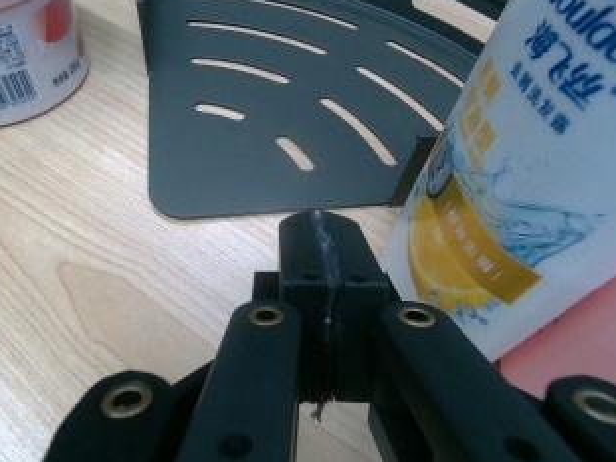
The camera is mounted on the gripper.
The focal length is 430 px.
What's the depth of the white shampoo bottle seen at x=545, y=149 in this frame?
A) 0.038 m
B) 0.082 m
B
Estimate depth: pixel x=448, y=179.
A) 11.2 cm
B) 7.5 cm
A
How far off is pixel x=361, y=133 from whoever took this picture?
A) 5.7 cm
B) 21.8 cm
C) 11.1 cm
B
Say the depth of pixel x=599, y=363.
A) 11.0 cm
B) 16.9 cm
A
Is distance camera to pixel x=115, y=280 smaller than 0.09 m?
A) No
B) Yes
A
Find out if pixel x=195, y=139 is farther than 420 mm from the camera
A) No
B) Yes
A
